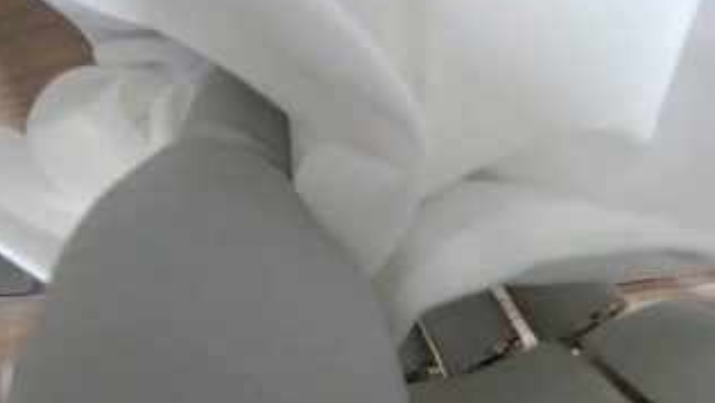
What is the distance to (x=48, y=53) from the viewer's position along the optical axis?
0.451ft

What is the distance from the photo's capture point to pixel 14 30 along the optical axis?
5.10 inches

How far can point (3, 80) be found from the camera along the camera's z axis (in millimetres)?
145

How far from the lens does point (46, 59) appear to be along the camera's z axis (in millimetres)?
140
